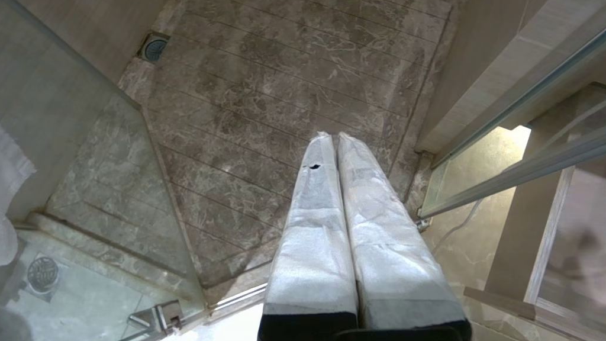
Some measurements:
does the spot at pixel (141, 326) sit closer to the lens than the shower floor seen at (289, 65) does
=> yes
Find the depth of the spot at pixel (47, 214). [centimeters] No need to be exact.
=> 97 centimeters
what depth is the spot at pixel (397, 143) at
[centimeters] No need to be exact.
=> 102 centimeters
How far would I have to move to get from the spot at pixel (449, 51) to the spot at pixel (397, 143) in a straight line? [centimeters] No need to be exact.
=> 30 centimeters
